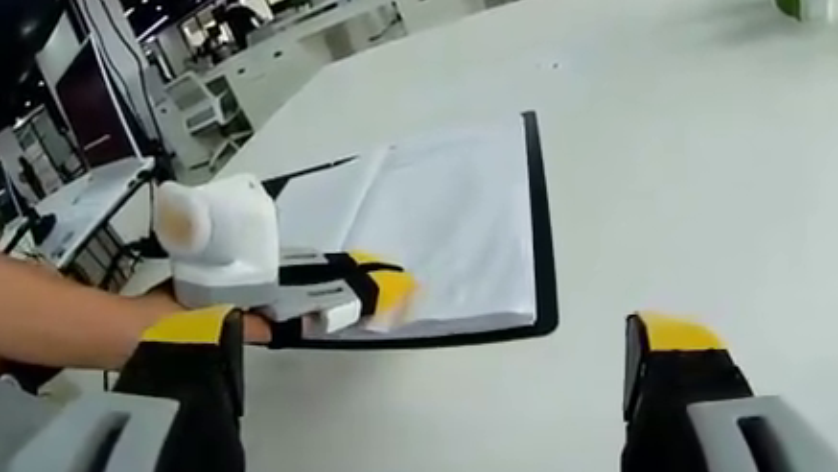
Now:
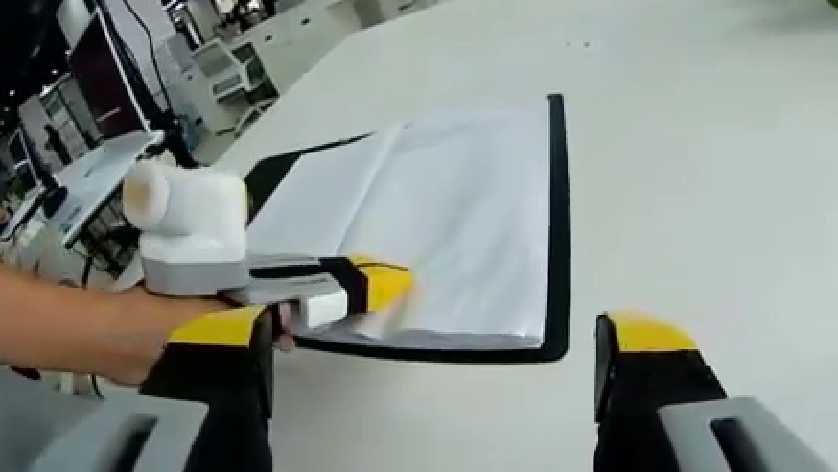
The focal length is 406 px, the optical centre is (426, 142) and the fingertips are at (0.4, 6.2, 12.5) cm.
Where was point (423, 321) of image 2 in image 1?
[424, 313]
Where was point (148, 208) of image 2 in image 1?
[192, 234]
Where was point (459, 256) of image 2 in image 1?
[454, 256]
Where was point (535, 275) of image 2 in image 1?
[524, 266]
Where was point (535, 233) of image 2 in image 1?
[521, 232]
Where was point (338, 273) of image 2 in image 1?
[349, 277]
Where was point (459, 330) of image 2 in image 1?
[456, 316]
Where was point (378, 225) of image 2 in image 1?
[373, 235]
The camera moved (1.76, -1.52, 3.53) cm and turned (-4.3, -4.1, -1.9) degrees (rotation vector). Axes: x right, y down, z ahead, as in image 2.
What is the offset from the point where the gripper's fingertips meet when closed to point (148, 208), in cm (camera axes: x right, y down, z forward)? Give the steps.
Same point in image 1: (192, 234)
Lens distortion: too large to triangulate
Estimated depth ≈ 16.7 cm
Right of the camera ≈ -14.0 cm
Down from the camera ≈ 3.3 cm
From the fingertips = (right, down, depth) − fingertips = (-14.0, 3.3, 16.7) − (0.4, 6.2, 12.5) = (-14.4, -2.9, 4.2) cm
Between the fingers? no
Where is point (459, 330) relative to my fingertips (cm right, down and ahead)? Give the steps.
Same point in image 1: (456, 316)
Lens distortion: small
Corrected for the turn = (456, 316) rotated by (4.3, 4.1, 1.9) degrees = (479, 283)
Parallax in y = 283 − 330 = -47 px
Pixels from centre = 283 − 142 = 141 px
Depth = (focal length × move down − pixels from centre × move ahead) ÷ parallax = (406 × (-1.52) − 141 × 3.53) ÷ (-47) = (-617.12 − 497.73) ÷ (-47) = -1114.85 ÷ (-47) = 23.7 cm
Right of the camera ≈ 2.1 cm
Down from the camera ≈ 11.9 cm
From the fingertips = (right, down, depth) − fingertips = (2.1, 11.9, 23.7) − (0.4, 6.2, 12.5) = (1.7, 5.7, 11.2) cm
Between the fingers? no
